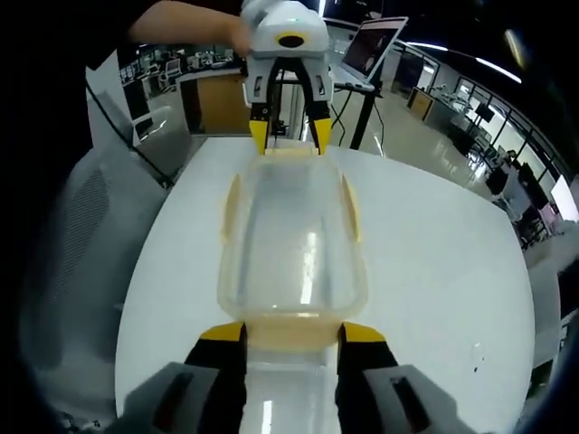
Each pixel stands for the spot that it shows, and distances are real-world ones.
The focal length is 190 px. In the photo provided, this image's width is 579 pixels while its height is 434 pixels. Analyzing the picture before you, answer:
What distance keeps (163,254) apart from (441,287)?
1.450 ft

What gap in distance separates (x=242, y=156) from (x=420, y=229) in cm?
37.9

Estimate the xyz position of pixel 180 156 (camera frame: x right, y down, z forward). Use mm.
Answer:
(-638, -439, 911)

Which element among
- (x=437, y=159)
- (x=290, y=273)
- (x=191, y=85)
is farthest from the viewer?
(x=437, y=159)

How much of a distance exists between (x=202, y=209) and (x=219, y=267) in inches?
4.21

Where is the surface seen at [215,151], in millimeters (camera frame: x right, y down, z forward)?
(-164, -178, 370)

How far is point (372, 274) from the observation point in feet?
0.802

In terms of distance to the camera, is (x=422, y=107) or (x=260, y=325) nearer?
(x=260, y=325)

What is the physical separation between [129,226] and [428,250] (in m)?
0.515

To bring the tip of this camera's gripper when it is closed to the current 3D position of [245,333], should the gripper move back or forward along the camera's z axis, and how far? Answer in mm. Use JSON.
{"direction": "back", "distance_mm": 31}

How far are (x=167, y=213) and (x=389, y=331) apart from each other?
0.378m

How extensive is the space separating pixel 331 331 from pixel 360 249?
18.2 centimetres

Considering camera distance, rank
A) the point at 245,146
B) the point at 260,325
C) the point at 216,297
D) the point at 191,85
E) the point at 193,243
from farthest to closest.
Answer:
1. the point at 191,85
2. the point at 245,146
3. the point at 193,243
4. the point at 216,297
5. the point at 260,325

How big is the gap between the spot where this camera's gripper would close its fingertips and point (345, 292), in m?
0.067

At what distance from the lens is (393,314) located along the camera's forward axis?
0.702ft

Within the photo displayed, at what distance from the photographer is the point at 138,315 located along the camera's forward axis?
179mm

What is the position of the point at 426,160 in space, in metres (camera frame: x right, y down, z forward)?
(1.841, -0.976, 1.963)

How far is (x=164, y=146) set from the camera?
0.968m

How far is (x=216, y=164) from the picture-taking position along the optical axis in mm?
345

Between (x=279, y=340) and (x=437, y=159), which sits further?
(x=437, y=159)

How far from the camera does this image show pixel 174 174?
2.700 ft

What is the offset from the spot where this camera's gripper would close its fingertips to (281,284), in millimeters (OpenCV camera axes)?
(-20, -5, 53)

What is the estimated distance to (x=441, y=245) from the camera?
0.284 metres

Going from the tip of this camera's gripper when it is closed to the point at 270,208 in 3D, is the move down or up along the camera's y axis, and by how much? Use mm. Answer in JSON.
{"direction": "up", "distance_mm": 83}

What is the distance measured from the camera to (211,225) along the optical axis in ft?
0.872

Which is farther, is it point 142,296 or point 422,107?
point 422,107

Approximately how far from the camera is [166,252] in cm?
23.4
